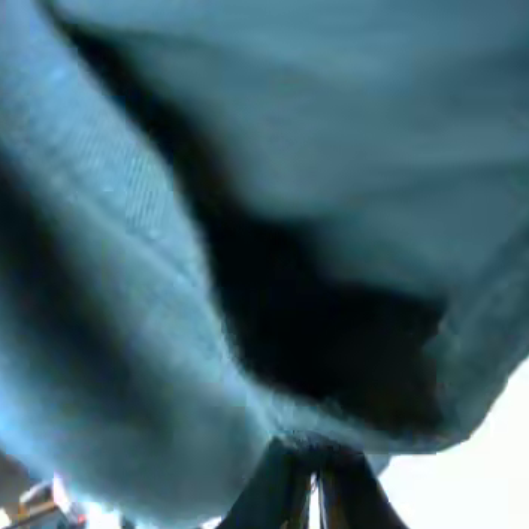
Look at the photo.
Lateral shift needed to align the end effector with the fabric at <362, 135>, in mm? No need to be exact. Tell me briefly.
9 mm to the right.
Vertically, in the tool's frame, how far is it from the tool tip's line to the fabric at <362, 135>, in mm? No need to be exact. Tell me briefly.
A correction of 56 mm up.
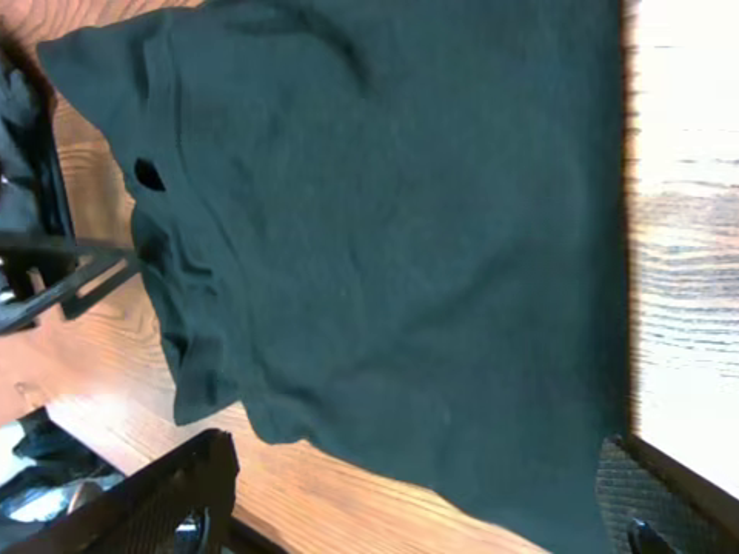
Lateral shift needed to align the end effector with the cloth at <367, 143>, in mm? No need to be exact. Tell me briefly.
24 mm to the left.
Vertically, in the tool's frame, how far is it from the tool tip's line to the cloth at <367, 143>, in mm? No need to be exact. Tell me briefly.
A correction of 29 mm up.
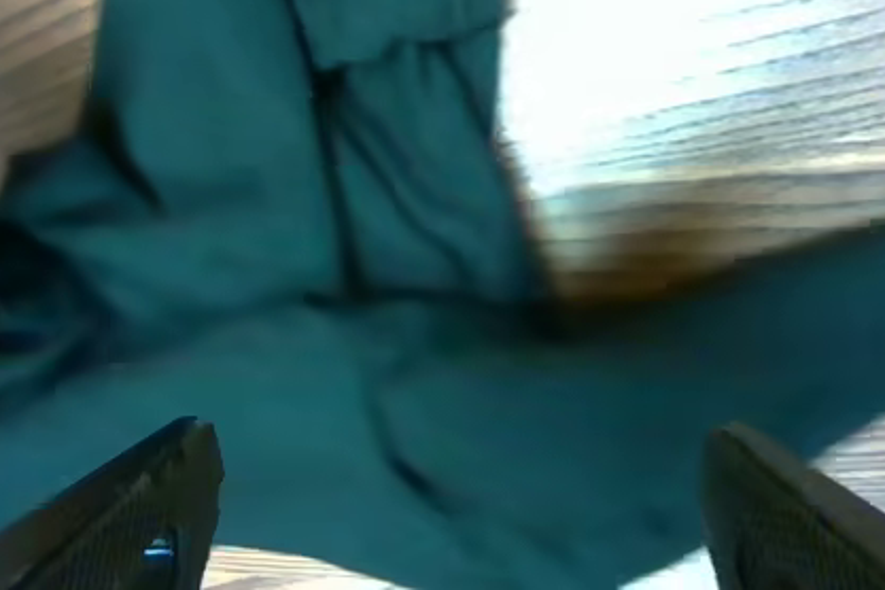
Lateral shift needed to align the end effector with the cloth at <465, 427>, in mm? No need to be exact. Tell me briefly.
3 mm to the right.
